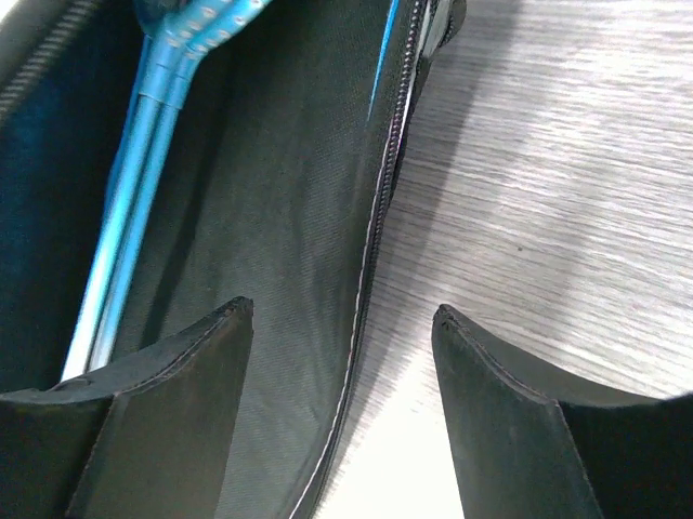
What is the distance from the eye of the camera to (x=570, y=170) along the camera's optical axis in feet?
0.495

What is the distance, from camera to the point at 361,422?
19.6 cm

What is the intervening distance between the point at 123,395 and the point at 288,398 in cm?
14.2

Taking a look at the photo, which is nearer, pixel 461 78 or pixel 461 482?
pixel 461 482

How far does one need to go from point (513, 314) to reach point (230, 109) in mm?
154

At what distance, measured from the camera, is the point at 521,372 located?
0.279ft

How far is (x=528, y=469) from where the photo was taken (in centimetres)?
7.0

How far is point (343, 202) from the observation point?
0.562 feet

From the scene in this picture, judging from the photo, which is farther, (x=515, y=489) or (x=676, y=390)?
(x=676, y=390)

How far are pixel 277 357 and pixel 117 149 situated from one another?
0.378 feet

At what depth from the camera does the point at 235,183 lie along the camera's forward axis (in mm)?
201

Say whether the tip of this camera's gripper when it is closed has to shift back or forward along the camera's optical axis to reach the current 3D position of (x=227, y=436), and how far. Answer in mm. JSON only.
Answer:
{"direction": "back", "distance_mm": 28}

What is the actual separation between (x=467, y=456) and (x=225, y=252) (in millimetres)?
146

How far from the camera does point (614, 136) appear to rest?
0.144 m

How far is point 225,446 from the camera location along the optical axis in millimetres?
120

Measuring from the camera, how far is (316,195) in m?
0.179

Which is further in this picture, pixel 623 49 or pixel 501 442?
pixel 623 49

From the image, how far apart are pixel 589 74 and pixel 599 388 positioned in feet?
0.394

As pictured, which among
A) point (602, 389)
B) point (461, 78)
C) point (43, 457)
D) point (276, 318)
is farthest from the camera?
point (276, 318)

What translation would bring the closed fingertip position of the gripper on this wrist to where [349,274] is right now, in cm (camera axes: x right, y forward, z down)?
(0.3, 2.7, -1.2)

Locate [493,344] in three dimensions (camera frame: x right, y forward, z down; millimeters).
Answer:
(35, 102, 21)

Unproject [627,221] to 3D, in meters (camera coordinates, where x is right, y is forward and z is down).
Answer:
(0.095, 0.143, -0.013)

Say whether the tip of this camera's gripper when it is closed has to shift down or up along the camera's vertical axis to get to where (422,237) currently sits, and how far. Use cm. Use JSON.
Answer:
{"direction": "up", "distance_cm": 2.7}

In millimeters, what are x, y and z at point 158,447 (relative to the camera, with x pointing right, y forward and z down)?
(-35, 77, 35)

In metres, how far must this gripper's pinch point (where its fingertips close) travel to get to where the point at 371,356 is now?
0.052

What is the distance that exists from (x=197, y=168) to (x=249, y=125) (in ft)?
0.118

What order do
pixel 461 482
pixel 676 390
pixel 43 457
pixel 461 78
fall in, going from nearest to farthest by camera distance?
pixel 43 457
pixel 461 482
pixel 676 390
pixel 461 78
